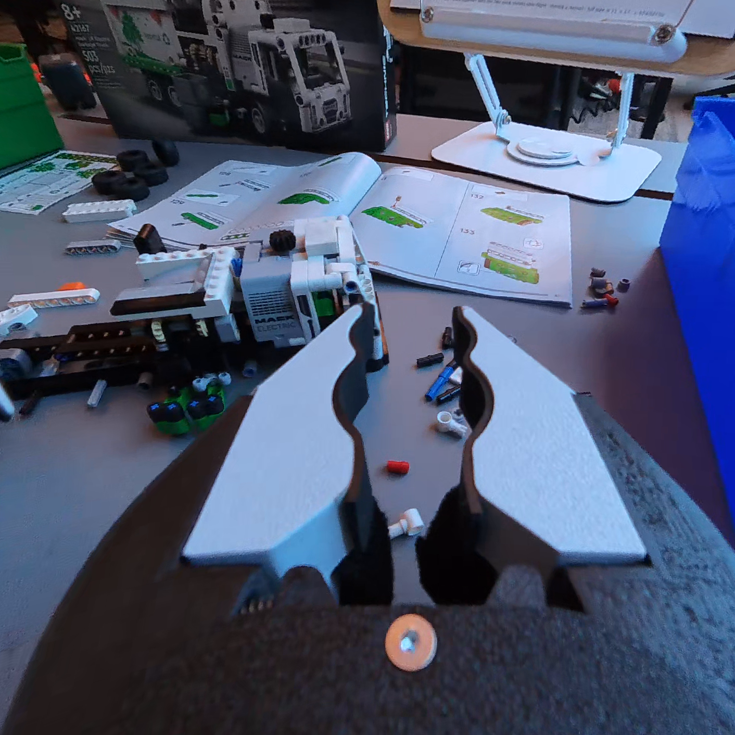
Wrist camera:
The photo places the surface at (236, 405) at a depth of 9.6 cm.
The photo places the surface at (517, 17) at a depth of 30.6 cm.
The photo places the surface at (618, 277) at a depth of 28.8 cm.
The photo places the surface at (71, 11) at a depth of 48.0 cm.
